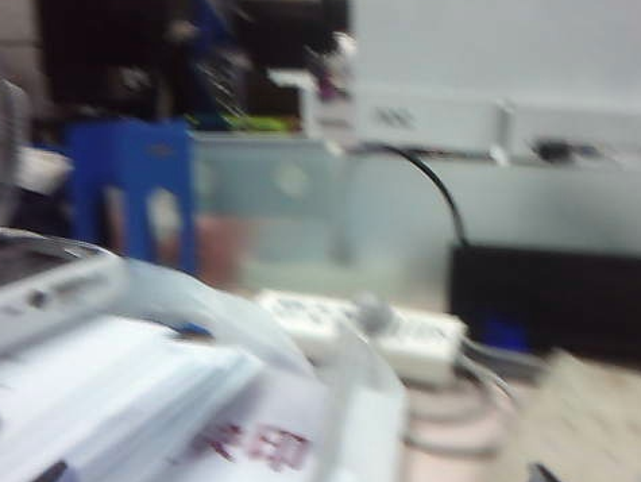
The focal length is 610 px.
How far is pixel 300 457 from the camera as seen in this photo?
0.389 m

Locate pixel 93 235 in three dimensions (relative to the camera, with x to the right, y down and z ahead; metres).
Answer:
(-0.216, -0.005, 0.602)

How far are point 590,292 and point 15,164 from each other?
2.052 feet

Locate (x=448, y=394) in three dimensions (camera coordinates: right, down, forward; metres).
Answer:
(0.106, 0.127, 0.505)

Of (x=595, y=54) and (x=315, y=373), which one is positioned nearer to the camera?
(x=315, y=373)

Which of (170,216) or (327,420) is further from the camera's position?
(170,216)

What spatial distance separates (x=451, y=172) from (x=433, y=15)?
281 millimetres

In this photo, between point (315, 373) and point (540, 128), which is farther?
point (540, 128)

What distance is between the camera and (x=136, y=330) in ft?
1.443

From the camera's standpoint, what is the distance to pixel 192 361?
407 millimetres

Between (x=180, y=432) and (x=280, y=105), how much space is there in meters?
0.657

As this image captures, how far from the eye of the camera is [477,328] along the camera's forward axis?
2.098 ft

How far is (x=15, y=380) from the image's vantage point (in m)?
0.377

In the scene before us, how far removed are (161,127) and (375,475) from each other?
0.414 meters

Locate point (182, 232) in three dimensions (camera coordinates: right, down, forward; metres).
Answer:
(-0.152, -0.009, 0.687)

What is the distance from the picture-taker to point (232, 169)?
715mm

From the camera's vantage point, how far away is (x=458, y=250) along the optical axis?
2.075ft

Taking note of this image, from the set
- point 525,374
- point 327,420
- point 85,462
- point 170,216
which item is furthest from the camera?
point 170,216

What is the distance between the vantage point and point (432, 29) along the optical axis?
0.822m

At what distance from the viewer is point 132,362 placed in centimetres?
39.7

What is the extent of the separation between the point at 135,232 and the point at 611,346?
0.485m

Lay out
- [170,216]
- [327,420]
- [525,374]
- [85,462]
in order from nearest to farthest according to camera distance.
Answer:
1. [85,462]
2. [327,420]
3. [525,374]
4. [170,216]

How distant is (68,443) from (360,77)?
2.276 ft
